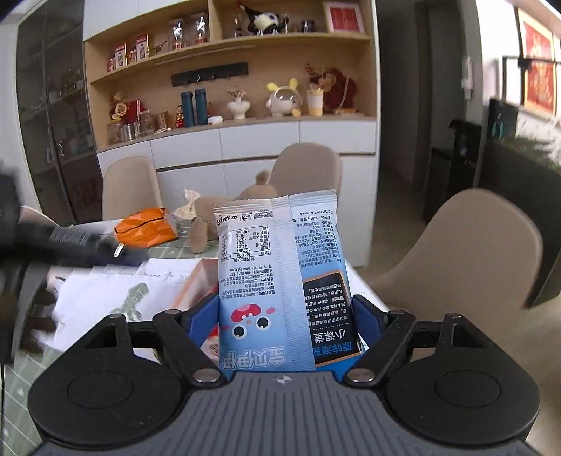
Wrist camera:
3D dist point <406, 143> to point <228, 52>	2.34 m.
light blue snack packet in frame	Yes.
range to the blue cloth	No blue cloth in view.
